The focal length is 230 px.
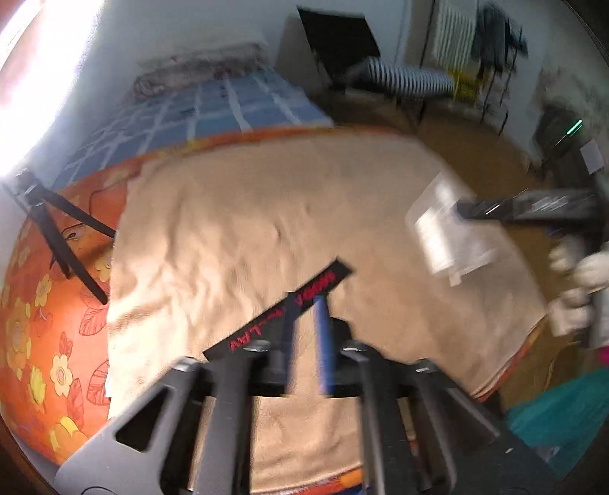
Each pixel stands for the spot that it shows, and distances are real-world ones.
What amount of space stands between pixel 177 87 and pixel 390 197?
1201 mm

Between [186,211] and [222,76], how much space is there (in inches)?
43.07

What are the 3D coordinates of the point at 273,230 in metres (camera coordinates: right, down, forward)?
(-0.039, -0.012, 0.299)

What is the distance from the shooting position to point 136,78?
73.7 cm

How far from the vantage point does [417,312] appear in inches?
9.59

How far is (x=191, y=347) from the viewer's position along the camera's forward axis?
0.20 metres

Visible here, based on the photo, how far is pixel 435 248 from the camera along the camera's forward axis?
207 mm

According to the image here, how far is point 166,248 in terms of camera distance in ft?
0.87

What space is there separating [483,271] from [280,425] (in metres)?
0.35

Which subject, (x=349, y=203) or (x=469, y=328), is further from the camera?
(x=349, y=203)

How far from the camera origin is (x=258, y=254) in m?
0.28

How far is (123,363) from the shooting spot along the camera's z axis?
6.89 inches

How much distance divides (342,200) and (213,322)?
24.6cm

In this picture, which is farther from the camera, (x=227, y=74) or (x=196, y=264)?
(x=227, y=74)

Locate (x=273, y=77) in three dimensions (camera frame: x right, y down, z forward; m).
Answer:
(-0.161, -0.837, 0.993)

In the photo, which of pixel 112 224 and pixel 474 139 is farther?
pixel 474 139

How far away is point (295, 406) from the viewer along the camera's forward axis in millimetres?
177
